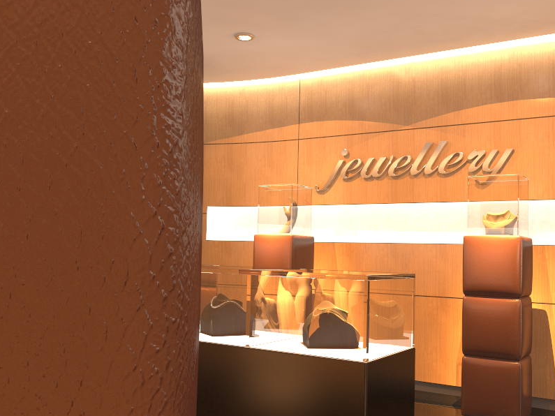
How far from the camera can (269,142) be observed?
7.16 metres

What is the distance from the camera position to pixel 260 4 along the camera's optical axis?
5.04 meters

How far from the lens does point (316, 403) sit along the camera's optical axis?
9.01 ft

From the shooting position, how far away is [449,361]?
19.4ft

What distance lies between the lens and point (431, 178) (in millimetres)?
6147

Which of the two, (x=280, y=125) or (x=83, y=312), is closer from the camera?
(x=83, y=312)

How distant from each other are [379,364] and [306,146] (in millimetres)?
4393

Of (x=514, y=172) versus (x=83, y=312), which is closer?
(x=83, y=312)

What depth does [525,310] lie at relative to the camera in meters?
4.94

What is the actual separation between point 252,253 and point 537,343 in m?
3.13

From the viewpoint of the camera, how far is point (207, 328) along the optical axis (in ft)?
10.2

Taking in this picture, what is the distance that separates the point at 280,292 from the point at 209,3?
3.00 meters

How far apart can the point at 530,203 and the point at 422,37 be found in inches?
70.6

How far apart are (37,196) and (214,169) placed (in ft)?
23.5

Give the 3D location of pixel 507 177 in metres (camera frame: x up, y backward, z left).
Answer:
(0.24, -5.02, -1.84)

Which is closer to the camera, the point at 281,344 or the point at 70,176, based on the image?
the point at 70,176

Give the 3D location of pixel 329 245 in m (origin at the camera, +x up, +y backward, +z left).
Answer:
(-0.40, -6.68, -0.56)

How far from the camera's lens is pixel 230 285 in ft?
10.0

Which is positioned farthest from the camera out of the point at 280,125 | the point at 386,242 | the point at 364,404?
the point at 280,125

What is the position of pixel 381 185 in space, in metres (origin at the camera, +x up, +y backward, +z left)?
(0.23, -6.42, -1.07)

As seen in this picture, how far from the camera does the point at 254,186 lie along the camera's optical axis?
7.19m

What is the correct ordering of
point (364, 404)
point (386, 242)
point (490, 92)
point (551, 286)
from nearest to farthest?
point (364, 404), point (551, 286), point (490, 92), point (386, 242)

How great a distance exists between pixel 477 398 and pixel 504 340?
0.52 metres
